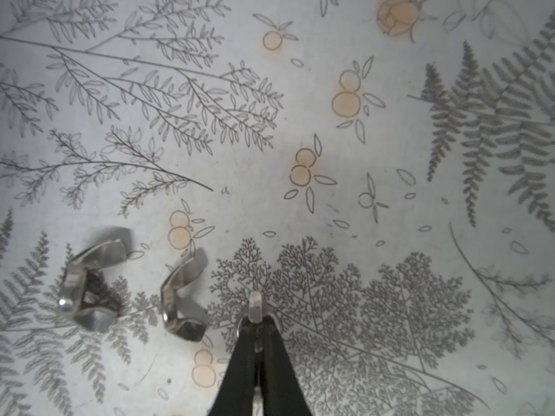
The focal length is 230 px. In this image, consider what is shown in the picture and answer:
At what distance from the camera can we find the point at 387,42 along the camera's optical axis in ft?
0.36

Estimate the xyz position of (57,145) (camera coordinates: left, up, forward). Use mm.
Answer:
(100, 26, 98)

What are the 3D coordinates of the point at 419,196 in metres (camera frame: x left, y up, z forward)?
(-0.064, 0.005, 0.112)

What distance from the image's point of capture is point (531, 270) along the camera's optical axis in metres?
0.12

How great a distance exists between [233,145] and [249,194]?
2.2cm

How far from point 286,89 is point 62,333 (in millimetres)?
145

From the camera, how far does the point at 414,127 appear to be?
0.11m

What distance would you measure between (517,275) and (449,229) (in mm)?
37

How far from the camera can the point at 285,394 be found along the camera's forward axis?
6.2 centimetres

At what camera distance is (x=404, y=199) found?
111 mm

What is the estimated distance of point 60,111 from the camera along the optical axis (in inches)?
3.85

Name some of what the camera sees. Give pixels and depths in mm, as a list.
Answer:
- wing nut (254, 306): 104 mm
- worktop (325, 144): 108 mm

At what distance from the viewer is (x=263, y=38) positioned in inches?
4.16

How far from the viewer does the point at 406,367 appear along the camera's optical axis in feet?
0.37
